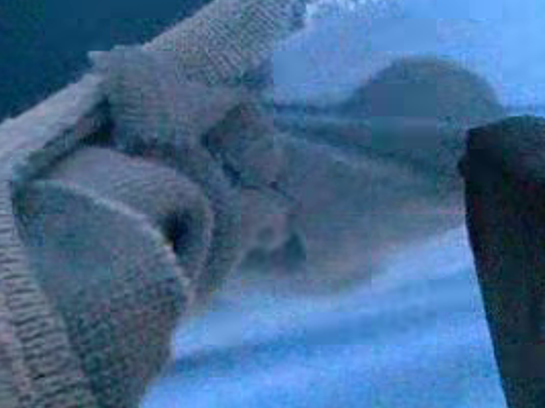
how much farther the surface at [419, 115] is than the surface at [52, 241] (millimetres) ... 39
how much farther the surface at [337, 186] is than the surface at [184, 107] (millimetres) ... 31
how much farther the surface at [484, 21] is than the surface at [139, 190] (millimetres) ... 31
